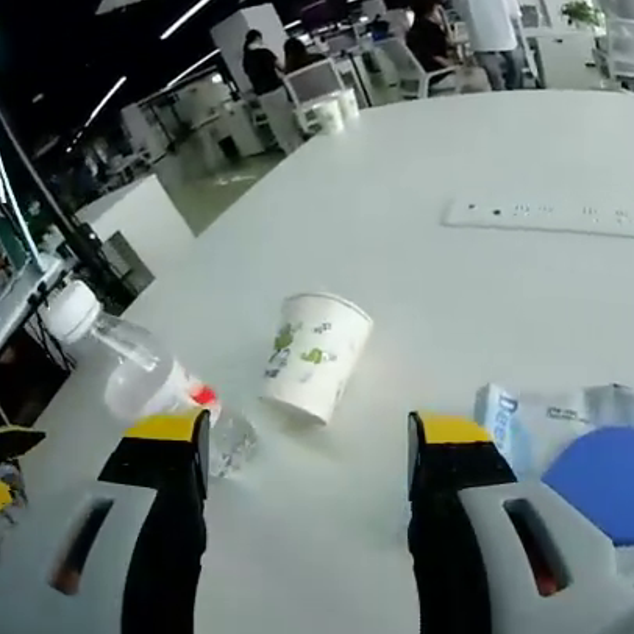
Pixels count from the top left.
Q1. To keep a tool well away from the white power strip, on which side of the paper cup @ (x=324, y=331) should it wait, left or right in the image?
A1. left

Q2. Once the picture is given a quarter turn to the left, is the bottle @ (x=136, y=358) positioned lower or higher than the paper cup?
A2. lower

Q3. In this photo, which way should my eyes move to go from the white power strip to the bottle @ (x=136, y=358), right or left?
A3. left

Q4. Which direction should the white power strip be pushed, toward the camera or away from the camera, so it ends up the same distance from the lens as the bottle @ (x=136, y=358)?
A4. toward the camera

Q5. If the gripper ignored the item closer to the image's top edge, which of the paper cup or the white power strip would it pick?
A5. the paper cup

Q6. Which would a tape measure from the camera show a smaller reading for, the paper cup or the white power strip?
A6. the paper cup

